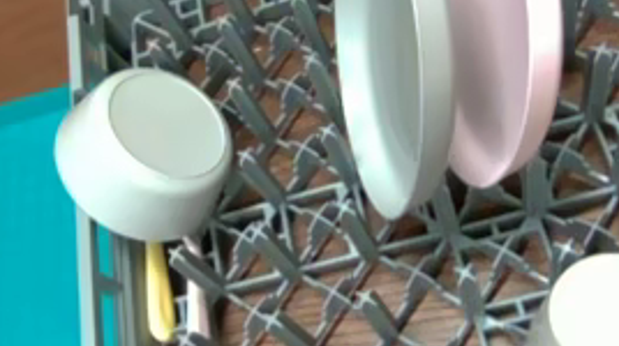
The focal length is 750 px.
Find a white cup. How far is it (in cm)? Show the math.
Pixel: (142, 148)
Endpoints: (68, 115), (219, 190)
Span in the image = √((219 − 68)² + (190 − 115)²) = 169 px
Physical span ≈ 10.7 cm
Distance from the camera = focal length × physical span ÷ span in the image = 750 × 10.7 ÷ 169 = 47.5 cm
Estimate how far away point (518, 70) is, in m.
0.364
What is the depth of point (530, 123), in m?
0.346
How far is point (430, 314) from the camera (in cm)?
46.4
